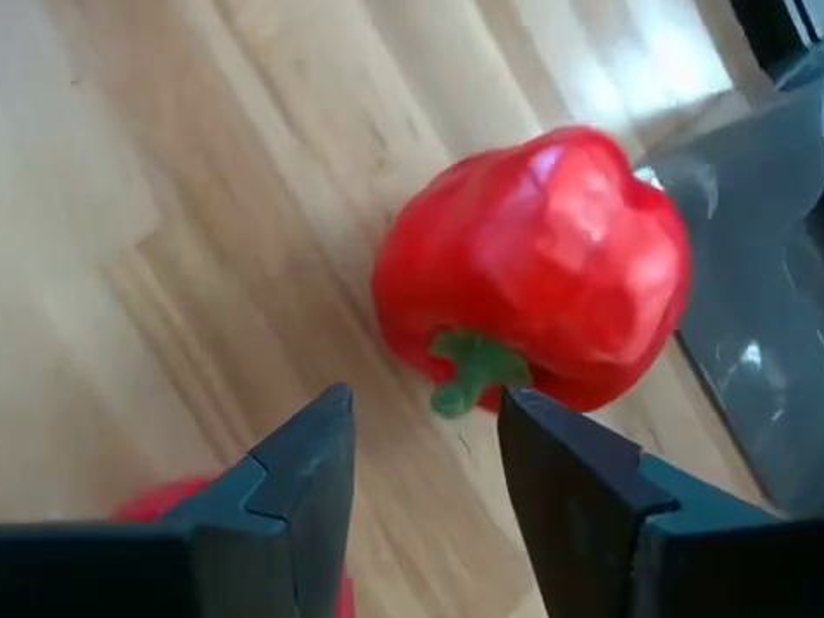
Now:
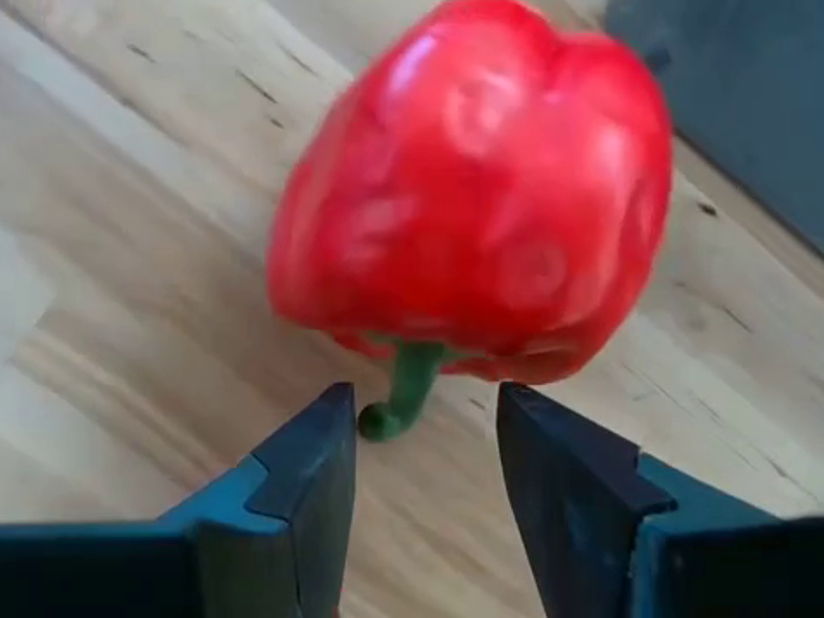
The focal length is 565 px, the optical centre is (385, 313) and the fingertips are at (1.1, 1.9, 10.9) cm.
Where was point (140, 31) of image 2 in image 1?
[304, 53]
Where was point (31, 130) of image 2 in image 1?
[192, 86]
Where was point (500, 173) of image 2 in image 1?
[600, 248]
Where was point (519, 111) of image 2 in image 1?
[615, 213]
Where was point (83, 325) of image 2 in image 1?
[172, 259]
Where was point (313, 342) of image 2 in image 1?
[353, 338]
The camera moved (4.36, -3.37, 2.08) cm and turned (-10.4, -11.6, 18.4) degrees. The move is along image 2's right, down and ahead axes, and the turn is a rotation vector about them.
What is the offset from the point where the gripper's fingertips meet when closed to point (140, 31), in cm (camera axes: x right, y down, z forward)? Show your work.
Same point in image 1: (304, 53)
Lens distortion: small
With the camera's turn undone = (304, 53) rotated by (10.4, 11.6, -18.4) degrees = (314, -49)
Shift in x = 314 − 140 = 174 px
Pixels from centre = 314 − 385 = -71 px
Depth = (focal length × move right − pixels from centre × move ahead) ÷ shift = (565 × 4.36 − (-71) × 2.08) ÷ 174 = (2463.4 − (-147.68)) ÷ 174 = 2611.08 ÷ 174 = 15.0 cm
Right of the camera = (x − centre x) × depth ÷ focal length = (140 − 385) × 15.0 ÷ 565 = -6.5 cm
Down from the camera = (y − centre y) × depth ÷ focal length = (31 − 313) × 15.0 ÷ 565 = -7.5 cm
From the fingertips = (right, down, depth) − fingertips = (-6.5, -7.5, 15.0) − (1.1, 1.9, 10.9) = (-7.6, -9.4, 4.1) cm
Between the fingers? no
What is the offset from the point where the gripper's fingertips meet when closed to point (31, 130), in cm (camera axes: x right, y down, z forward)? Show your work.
Same point in image 1: (192, 86)
Lens distortion: small
With the camera's turn undone = (192, 86) rotated by (10.4, 11.6, -18.4) degrees = (223, 35)
Shift in x = 223 − 31 = 192 px
Pixels from centre = 223 − 385 = -162 px
Depth = (focal length × move right − pixels from centre × move ahead) ÷ shift = (565 × 4.36 − (-162) × 2.08) ÷ 192 = (2463.4 − (-336.96)) ÷ 192 = 2800.36 ÷ 192 = 14.6 cm
Right of the camera ≈ -9.3 cm
Down from the camera ≈ -4.8 cm
From the fingertips = (right, down, depth) − fingertips = (-9.3, -4.8, 14.6) − (1.1, 1.9, 10.9) = (-10.4, -6.7, 3.7) cm
Between the fingers? no
